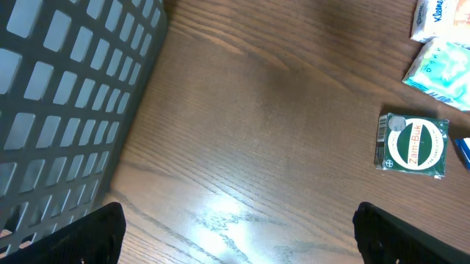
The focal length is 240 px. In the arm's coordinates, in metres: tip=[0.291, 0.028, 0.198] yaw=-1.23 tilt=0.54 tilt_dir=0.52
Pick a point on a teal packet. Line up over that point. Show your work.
Teal packet: pixel (438, 74)
Going straight down, the gripper lands at: (252, 172)
Gap right in the image ≈ 0.198 m
Gap up in the image ≈ 0.110 m
Image right, in the arm's axes = (cos(yaw), sin(yaw)) = (cos(-1.23), sin(-1.23)) = (0.334, -0.942)
Image up, in the arm's axes = (-sin(yaw), cos(yaw)) = (0.942, 0.334)
Move = gap right · image right + gap up · image up = 0.198 · (0.334, -0.942) + 0.110 · (0.942, 0.334) = (0.170, -0.150) m
Target = tip + move = (0.291, 0.028) + (0.170, -0.150) = (0.461, -0.122) m
Length of the move = √(0.170² + (-0.150)²) = 0.227 m
Lined up before the move (within 0.02 m)? 0.227 ≥ 0.02, so no
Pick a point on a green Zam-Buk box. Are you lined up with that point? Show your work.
Green Zam-Buk box: pixel (412, 136)
Going straight down, the gripper lands at: (252, 172)
Gap right in the image ≈ 0.174 m
Gap up in the image ≈ 0.044 m
Image right, in the arm's axes = (cos(yaw), sin(yaw)) = (cos(-1.23), sin(-1.23)) = (0.334, -0.942)
Image up, in the arm's axes = (-sin(yaw), cos(yaw)) = (0.942, 0.334)
Move = gap right · image right + gap up · image up = 0.174 · (0.334, -0.942) + 0.044 · (0.942, 0.334) = (0.100, -0.149) m
Target = tip + move = (0.291, 0.028) + (0.100, -0.149) = (0.391, -0.121) m
Length of the move = √(0.100² + (-0.149)²) = 0.179 m
Lined up (within 0.02 m)? 0.179 ≥ 0.02, so no
